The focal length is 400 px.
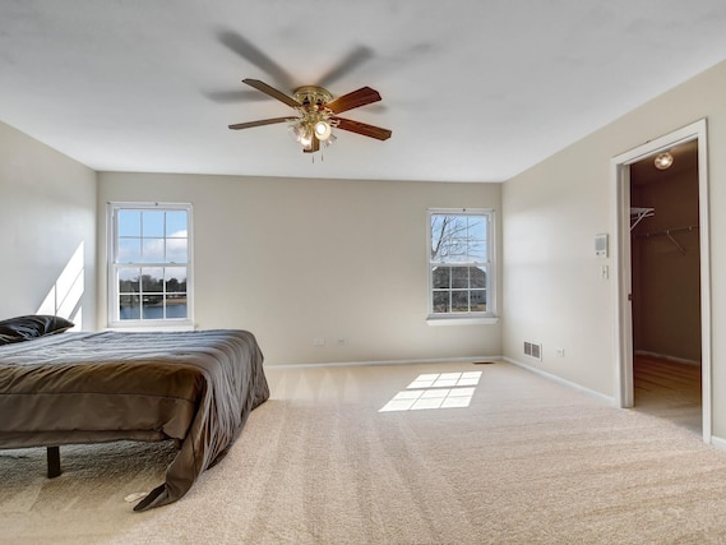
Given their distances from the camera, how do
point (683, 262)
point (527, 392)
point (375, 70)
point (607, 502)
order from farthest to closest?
point (683, 262)
point (527, 392)
point (375, 70)
point (607, 502)

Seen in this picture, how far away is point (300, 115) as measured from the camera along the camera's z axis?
3.06 metres

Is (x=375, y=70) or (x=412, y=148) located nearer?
(x=375, y=70)

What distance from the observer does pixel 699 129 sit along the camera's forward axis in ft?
8.46

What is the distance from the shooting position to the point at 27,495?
2154mm

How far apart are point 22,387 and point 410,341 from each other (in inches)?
158

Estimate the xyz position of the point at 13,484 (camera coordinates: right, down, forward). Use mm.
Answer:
(-1907, 1159, 2275)

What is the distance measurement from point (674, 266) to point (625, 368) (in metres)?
3.17

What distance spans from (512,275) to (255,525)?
4.39 metres

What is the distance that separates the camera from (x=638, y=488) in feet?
6.68

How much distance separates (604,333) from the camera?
11.6 feet

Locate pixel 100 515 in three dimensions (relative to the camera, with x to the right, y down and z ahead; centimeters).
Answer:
(-125, 116, 197)

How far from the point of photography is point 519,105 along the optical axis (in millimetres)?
3056

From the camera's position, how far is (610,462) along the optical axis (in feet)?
7.65

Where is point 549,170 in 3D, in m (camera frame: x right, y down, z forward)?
(2.08, -1.14, 4.37)

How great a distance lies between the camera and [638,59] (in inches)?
93.8

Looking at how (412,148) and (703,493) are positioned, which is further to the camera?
(412,148)

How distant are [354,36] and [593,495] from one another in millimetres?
2729

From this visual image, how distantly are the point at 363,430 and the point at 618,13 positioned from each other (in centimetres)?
296

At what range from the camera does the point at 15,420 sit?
2.11 meters

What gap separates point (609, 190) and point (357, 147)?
92.8 inches

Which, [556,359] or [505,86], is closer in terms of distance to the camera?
[505,86]

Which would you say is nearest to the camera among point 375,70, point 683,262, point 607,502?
point 607,502
